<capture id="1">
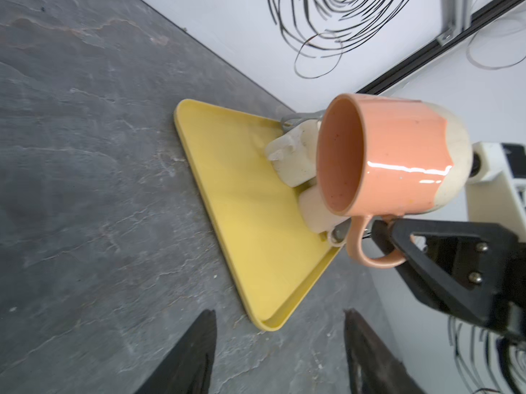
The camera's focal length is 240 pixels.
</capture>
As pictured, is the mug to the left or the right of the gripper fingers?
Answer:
right
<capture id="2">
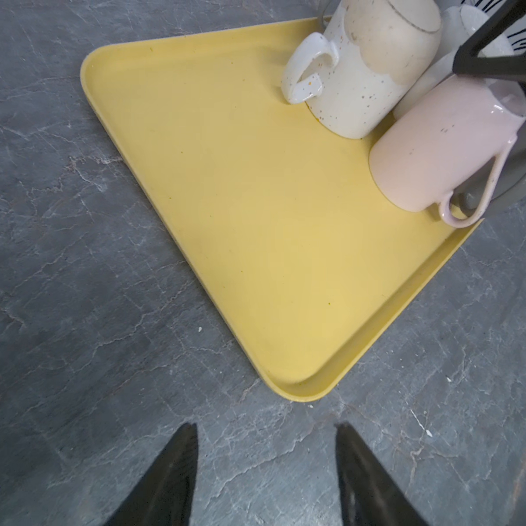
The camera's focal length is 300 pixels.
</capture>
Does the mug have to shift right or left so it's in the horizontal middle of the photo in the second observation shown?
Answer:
left
